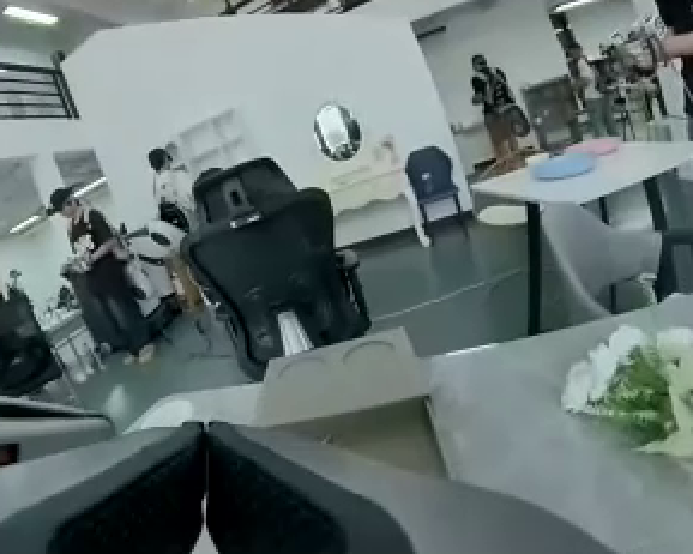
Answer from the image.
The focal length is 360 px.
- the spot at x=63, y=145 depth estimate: 120 in.
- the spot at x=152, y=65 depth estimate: 127 in.
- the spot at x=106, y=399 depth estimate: 90 in.
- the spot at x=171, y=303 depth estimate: 142 in.
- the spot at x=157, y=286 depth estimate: 139 in.
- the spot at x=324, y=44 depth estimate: 130 in.
